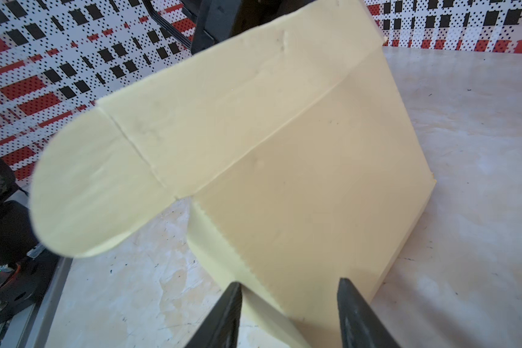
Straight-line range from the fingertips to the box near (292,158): 5.9 cm.
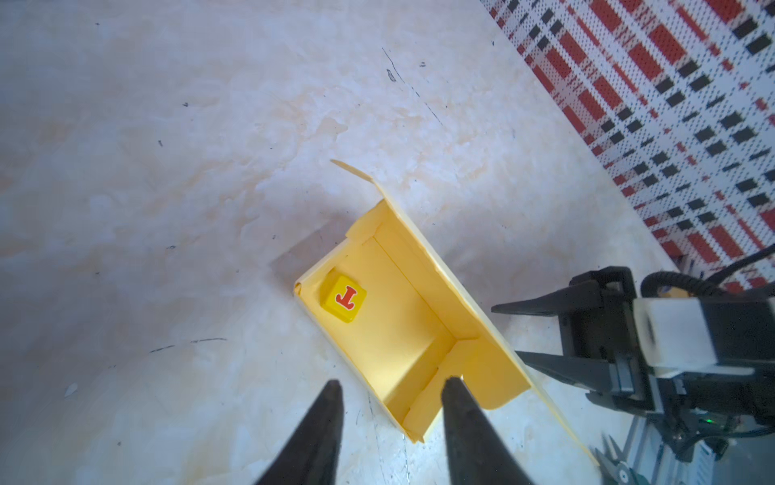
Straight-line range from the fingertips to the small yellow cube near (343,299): 15.5 cm.
